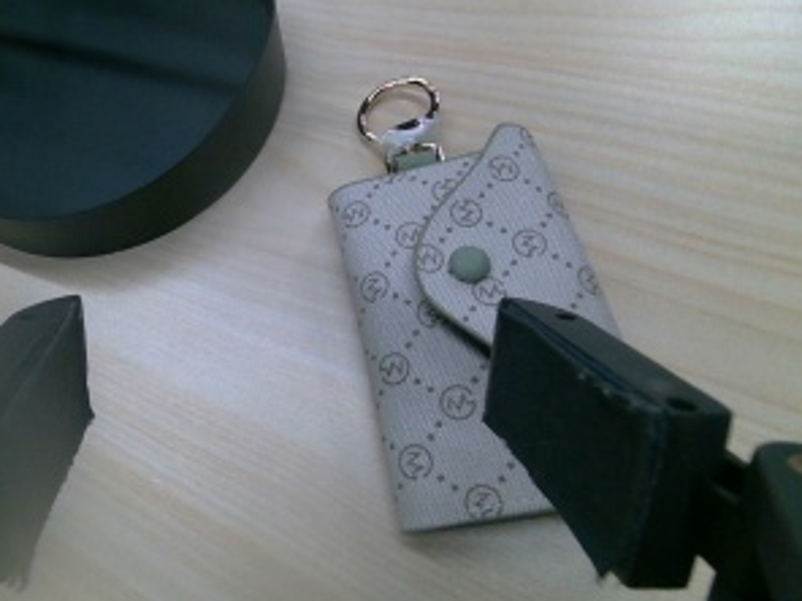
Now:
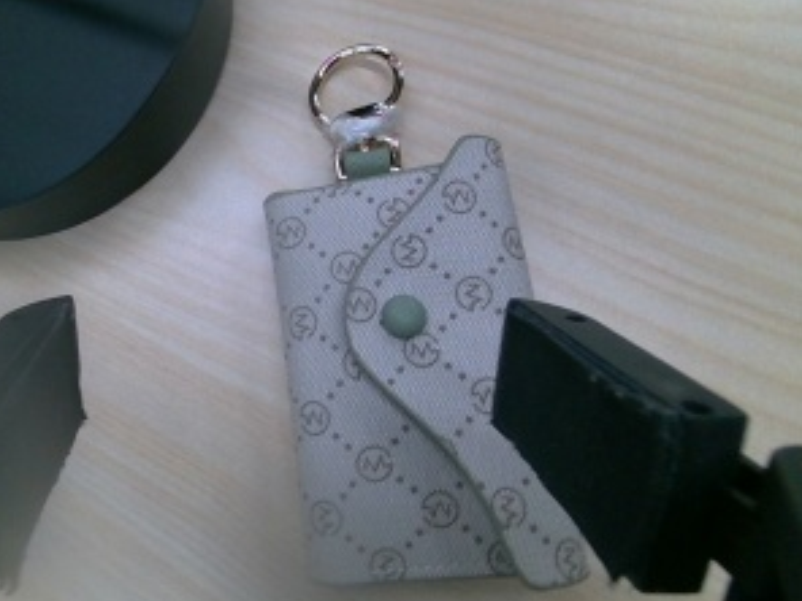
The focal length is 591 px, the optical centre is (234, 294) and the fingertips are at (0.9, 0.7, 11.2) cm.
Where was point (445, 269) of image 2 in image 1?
[501, 225]
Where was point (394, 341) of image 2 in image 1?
[464, 286]
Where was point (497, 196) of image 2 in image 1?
[536, 168]
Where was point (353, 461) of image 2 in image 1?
[437, 402]
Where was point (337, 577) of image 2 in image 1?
[432, 521]
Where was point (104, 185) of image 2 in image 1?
[176, 200]
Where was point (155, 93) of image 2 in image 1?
[221, 123]
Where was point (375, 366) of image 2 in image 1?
[449, 307]
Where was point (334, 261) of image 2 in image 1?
[399, 231]
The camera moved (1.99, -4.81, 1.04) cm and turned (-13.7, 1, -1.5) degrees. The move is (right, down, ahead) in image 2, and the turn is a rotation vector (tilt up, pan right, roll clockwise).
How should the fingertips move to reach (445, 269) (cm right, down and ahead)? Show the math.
Same point in image 1: (501, 225)
Lens distortion: small
Corrected for the turn = (501, 225) rotated by (13.7, -1, 1.5) degrees = (507, 83)
Disparity in y = 83 - 269 = -186 px
Pixels from centre = 83 - 294 = -211 px
Depth = (focal length · move down - pixels from centre · move ahead) / disparity = (591 · (-4.81) - (-211) · 1.04) / (-186) = (-2842.71 - (-219.44)) / (-186) = -2623.27 / (-186) = 14.1 cm
Right of the camera = (x - centre x) · depth / focal length = (445 - 234) · 14.1 / 591 = 5.0 cm
Down from the camera = (y - centre y) · depth / focal length = (269 - 294) · 14.1 / 591 = -0.6 cm
From the fingertips = (right, down, depth) - fingertips = (5.0, -0.6, 14.1) - (0.9, 0.7, 11.2) = (4.1, -1.3, 2.9) cm
Between the fingers? no
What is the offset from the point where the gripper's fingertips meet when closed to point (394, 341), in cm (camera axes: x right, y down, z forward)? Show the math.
Same point in image 1: (464, 286)
Lens distortion: small
Corrected for the turn = (464, 286) rotated by (13.7, -1, 1.5) degrees = (461, 148)
Disparity in y = 148 - 341 = -193 px
Pixels from centre = 148 - 294 = -146 px
Depth = (focal length · move down - pixels from centre · move ahead) / disparity = (591 · (-4.81) - (-146) · 1.04) / (-193) = (-2842.71 - (-151.84)) / (-193) = -2690.87 / (-193) = 13.9 cm
Right of the camera = (x - centre x) · depth / focal length = (394 - 234) · 13.9 / 591 = 3.8 cm
Down from the camera = (y - centre y) · depth / focal length = (341 - 294) · 13.9 / 591 = 1.1 cm
From the fingertips = (right, down, depth) - fingertips = (3.8, 1.1, 13.9) - (0.9, 0.7, 11.2) = (2.9, 0.4, 2.7) cm
Between the fingers? no
